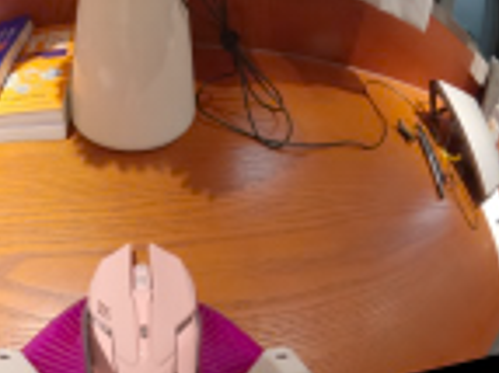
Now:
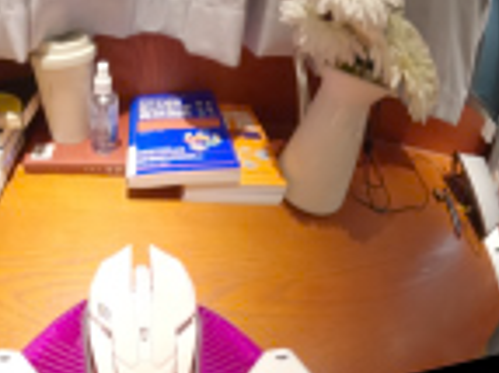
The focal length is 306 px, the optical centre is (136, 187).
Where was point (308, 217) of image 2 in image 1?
[108, 153]
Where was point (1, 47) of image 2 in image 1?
out of view
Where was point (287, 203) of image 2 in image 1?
[79, 135]
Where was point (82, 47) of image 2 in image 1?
out of view
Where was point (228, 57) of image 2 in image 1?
out of view
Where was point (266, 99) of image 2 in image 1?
hidden
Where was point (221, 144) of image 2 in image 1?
out of view
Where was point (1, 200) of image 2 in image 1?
out of view
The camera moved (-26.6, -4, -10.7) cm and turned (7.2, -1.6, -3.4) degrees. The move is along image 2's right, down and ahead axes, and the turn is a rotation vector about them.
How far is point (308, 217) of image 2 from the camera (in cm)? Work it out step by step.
Match in image 1: (108, 153)
Lens distortion: too large to triangulate
Estimated depth ≈ 39.2 cm
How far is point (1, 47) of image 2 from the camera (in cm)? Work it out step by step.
Match in image 1: out of view, so can't triangulate
Estimated depth ≈ 30.5 cm
